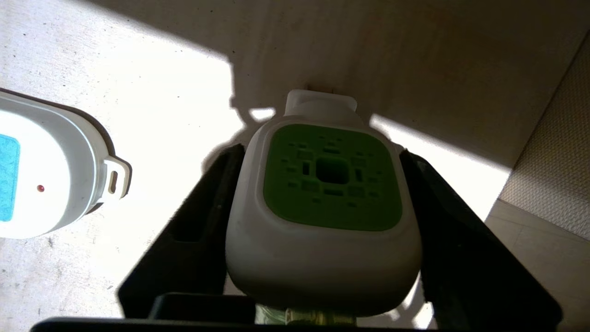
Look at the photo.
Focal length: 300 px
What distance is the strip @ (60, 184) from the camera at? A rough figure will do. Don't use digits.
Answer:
eleven centimetres
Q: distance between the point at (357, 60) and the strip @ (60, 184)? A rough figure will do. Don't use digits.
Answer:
thirteen centimetres
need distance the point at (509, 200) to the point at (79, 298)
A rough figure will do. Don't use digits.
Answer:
twenty-two centimetres
